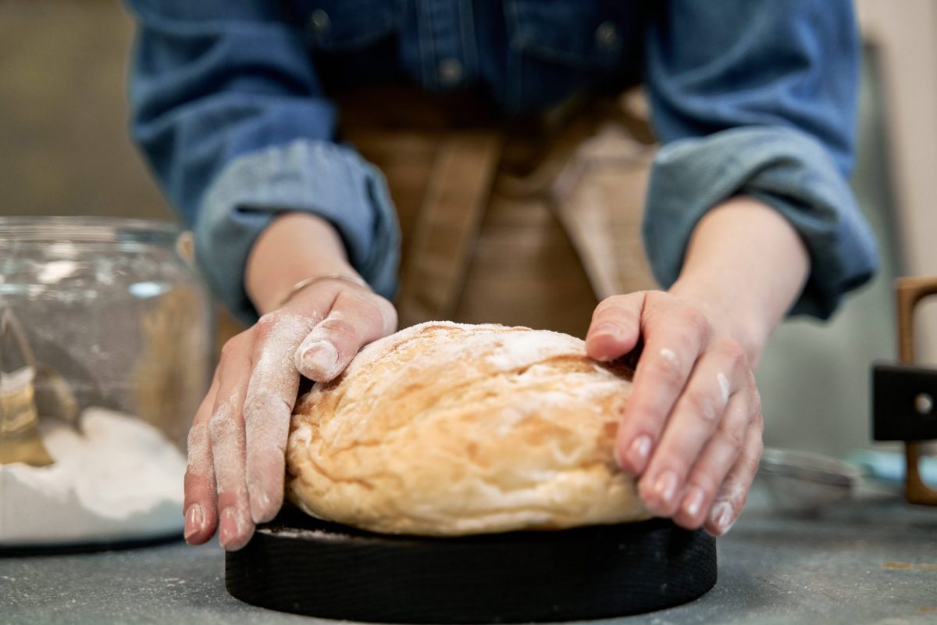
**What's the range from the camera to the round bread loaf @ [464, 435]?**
70.1 cm

